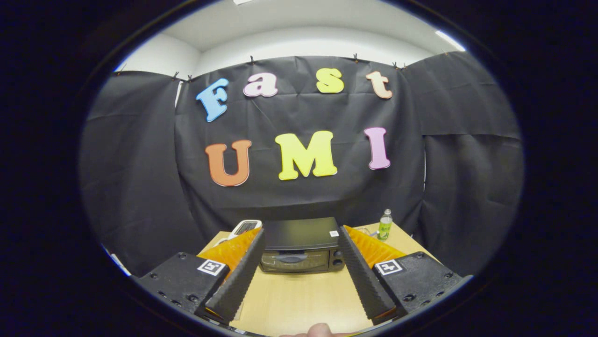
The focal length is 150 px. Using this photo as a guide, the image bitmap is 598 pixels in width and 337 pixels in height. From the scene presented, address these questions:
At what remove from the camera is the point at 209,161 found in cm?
83.2

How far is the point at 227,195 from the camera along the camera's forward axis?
842mm

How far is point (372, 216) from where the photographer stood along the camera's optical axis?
3.002ft

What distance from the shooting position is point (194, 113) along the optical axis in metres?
0.80

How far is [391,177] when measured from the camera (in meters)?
0.91

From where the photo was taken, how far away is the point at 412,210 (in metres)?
0.91

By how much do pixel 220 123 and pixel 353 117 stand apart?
872 millimetres

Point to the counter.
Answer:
(299, 299)

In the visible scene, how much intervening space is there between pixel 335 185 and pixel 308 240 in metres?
0.47

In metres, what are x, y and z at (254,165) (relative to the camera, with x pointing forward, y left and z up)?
(0.859, 0.290, 0.034)

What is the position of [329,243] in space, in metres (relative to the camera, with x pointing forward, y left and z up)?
(0.452, -0.089, -0.284)

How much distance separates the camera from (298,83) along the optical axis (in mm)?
860

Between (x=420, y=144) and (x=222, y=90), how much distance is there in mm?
1541

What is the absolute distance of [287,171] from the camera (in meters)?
0.88

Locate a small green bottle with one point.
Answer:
(384, 224)

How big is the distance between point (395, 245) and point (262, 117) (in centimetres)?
111.6

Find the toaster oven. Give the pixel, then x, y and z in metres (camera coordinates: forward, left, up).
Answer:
[301,245], at (0.454, 0.008, -0.291)
